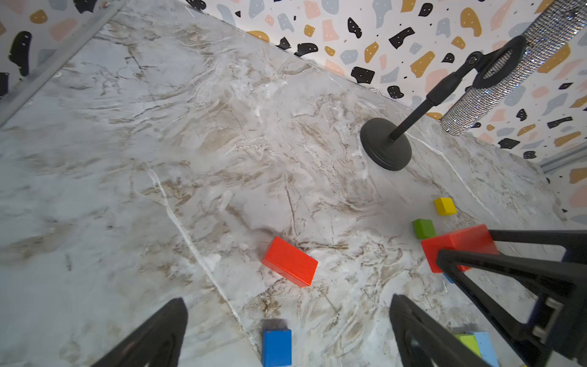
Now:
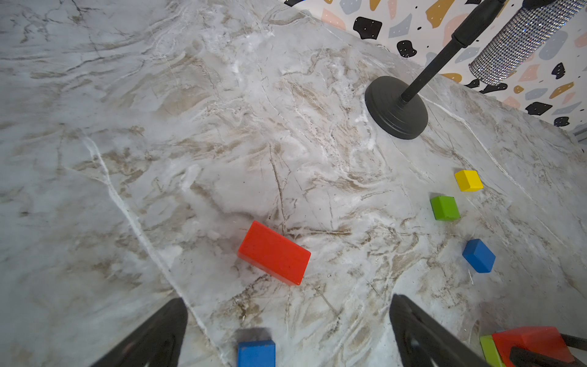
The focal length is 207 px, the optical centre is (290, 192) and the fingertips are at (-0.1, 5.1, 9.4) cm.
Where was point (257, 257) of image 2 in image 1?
[278, 263]
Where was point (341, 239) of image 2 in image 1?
[340, 252]
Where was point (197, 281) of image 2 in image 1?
[232, 281]
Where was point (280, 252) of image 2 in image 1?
[295, 260]
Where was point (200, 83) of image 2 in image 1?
[231, 125]
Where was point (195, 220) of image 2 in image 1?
[229, 235]
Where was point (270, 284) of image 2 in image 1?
[286, 286]
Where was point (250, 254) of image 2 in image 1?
[273, 261]
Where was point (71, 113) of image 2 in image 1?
[138, 150]
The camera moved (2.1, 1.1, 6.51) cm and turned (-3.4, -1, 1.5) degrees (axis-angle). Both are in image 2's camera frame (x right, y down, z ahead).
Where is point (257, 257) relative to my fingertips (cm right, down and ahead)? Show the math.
Same point in image 1: (278, 263)
Lens distortion: small
Without the rotation = (278, 263) rotated by (3.4, 1, -1.5) degrees = (283, 250)
Disparity in x = 283 - 257 = 26 px
Pixels from centre = 283 - 290 = -7 px
Depth = (focal length · move right - pixels from centre · move ahead) / disparity = (207 · 2.1 - (-7) · 6.51) / 26 = (434.7 - (-45.57)) / 26 = 480.27 / 26 = 18.5 cm
Right of the camera ≈ -2.9 cm
Down from the camera ≈ 5.3 cm
Offset = (right, down, depth) - fingertips = (-2.9, 5.3, 18.5) - (-0.1, 5.1, 9.4) = (-2.8, 0.2, 9.1) cm
Between the fingers? no
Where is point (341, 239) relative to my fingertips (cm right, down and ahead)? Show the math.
Same point in image 1: (340, 252)
Lens distortion: small
Without the rotation = (340, 252) rotated by (3.4, 1, -1.5) degrees = (344, 238)
Disparity in x = 344 - 341 = 3 px, too small to triangulate
Depth ≈ 23.8 cm
Right of the camera ≈ 5.9 cm
Down from the camera ≈ 5.0 cm
Offset = (right, down, depth) - fingertips = (5.9, 5.0, 23.8) - (-0.1, 5.1, 9.4) = (6.0, -0.1, 14.4) cm
Between the fingers? no
